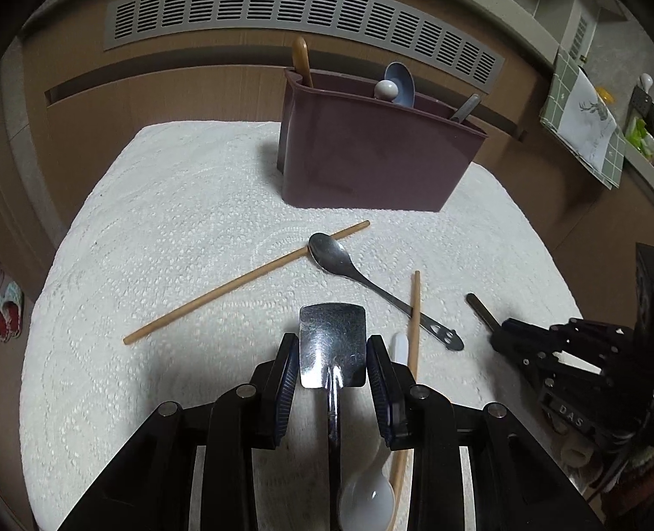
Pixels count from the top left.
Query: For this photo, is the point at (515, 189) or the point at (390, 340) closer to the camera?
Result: the point at (390, 340)
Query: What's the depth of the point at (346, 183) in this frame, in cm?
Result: about 21.4 centimetres
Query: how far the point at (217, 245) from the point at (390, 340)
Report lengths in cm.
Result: about 13.8 centimetres
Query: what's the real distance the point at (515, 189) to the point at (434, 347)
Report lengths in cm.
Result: about 54.9 centimetres
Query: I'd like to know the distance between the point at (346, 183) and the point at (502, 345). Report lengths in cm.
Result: about 18.5 centimetres
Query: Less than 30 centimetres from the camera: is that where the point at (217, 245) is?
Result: yes
